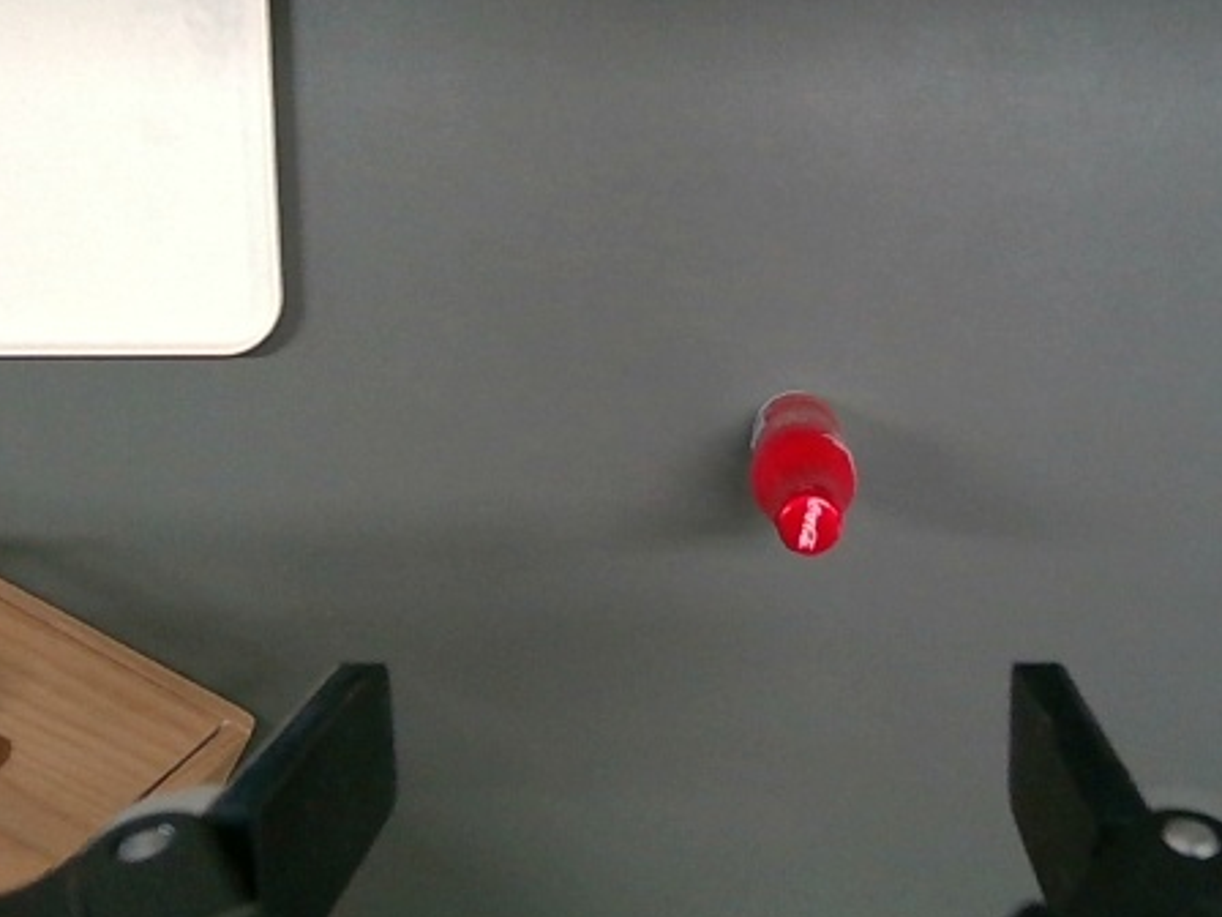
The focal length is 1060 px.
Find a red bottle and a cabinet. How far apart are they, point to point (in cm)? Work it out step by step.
Red bottle: at (803, 476), depth ≈ 47.2 cm
Cabinet: at (61, 746), depth ≈ 53.8 cm
Offset in the image plane ≈ 40.9 cm
Depth offset = 53.8 − 47.2 = 6.6 cm
Straight-line distance = √(offset in the image plane² + depth offset²) = √(40.9² + 6.6²) = 41.4 cm
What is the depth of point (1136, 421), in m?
0.627
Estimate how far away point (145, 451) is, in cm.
62.6
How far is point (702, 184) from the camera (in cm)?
61.2
